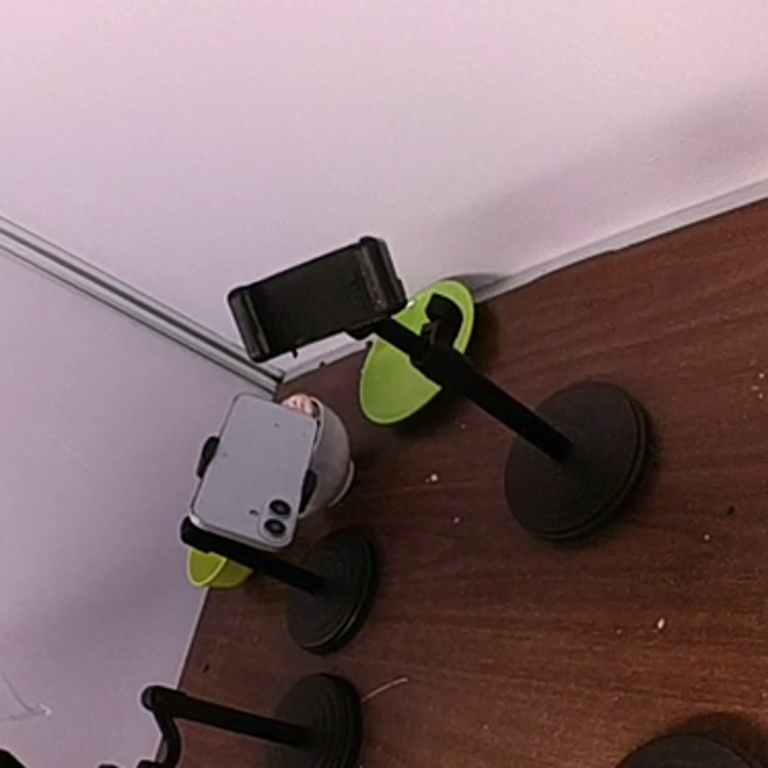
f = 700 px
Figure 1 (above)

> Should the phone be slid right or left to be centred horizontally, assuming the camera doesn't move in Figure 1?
right
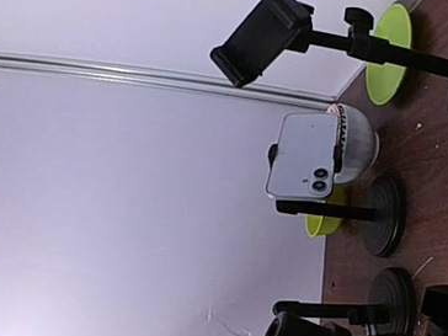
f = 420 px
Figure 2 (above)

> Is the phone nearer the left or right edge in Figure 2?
right
